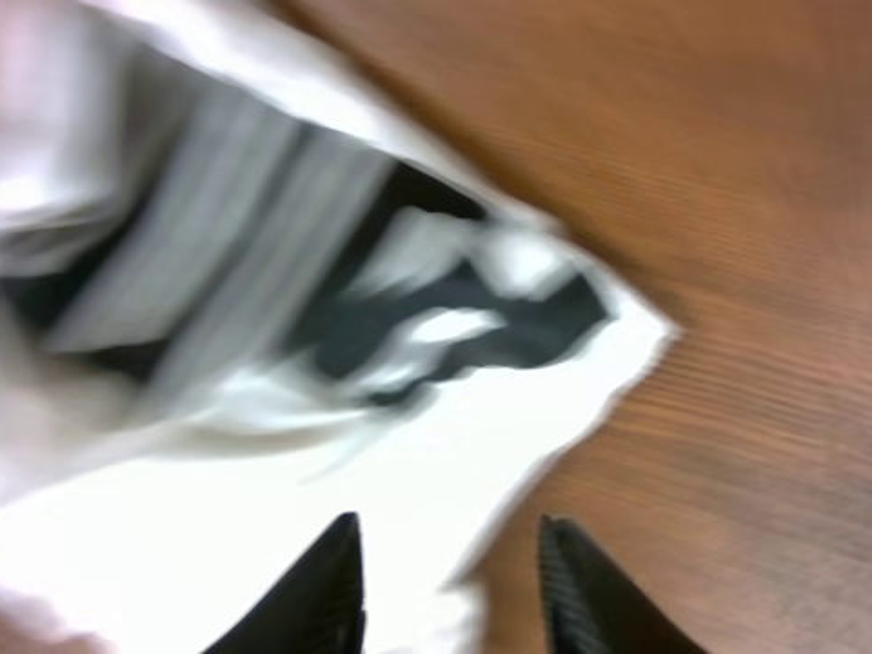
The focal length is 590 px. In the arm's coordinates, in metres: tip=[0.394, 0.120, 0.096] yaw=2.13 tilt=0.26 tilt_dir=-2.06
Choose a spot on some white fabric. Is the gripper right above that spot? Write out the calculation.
White fabric: at (120, 547)
Going straight down, the gripper lands at: (507, 373)
Gap right in the image ≈ -0.151 m
Gap up in the image ≈ -0.080 m
Image right, in the arm's axes = (cos(yaw), sin(yaw)) = (cos(2.13), sin(2.13)) = (-0.531, 0.848)
Image up, in the arm's axes = (-sin(yaw), cos(yaw)) = (-0.848, -0.531)
Move = gap right * image right + gap up * image up = -0.151 * (-0.531, 0.848) + (-0.080) * (-0.848, -0.531) = (0.148, -0.086) m
Target = tip + move = (0.394, 0.120) + (0.148, -0.086) = (0.542, 0.034) m
Length of the move = sqrt(0.148^2 + (-0.086)^2) = 0.171 m
Lined up (within 0.02 m)? 0.171 >= 0.02, so no
